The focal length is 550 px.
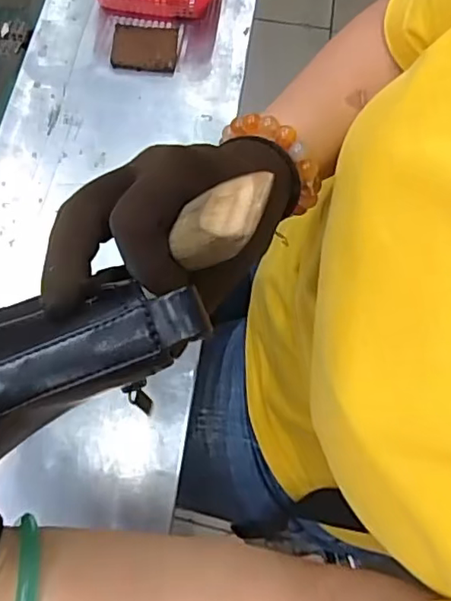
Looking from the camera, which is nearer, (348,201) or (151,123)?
(348,201)

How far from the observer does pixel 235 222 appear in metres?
0.18

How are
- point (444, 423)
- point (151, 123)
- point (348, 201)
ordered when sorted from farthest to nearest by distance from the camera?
point (151, 123)
point (348, 201)
point (444, 423)

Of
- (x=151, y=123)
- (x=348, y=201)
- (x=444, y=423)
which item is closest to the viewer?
(x=444, y=423)

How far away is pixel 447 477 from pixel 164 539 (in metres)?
0.16

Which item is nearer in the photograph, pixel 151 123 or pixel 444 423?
pixel 444 423

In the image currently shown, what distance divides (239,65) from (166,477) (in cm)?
38.0

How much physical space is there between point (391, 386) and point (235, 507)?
344 millimetres

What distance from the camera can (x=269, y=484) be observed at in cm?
50.6

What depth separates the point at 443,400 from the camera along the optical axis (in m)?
0.23

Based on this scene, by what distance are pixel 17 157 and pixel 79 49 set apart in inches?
5.34

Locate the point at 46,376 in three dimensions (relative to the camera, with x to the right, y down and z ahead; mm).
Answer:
(-67, 25, 207)

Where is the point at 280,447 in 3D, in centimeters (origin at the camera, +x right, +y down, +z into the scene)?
(3.7, 10.4, 48.7)

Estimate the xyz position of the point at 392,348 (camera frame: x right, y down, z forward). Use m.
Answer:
(0.064, 0.014, 0.244)

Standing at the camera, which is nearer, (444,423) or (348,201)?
(444,423)

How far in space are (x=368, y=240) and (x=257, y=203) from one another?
0.343 ft

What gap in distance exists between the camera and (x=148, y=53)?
509 millimetres

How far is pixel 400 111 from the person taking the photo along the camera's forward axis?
10.25 inches

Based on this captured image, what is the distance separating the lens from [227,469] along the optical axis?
1.744 feet

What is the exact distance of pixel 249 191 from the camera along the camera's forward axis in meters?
0.18

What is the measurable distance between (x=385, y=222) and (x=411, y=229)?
0.01 m

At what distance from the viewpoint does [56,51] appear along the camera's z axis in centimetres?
51.1

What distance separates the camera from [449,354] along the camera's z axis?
0.23 metres
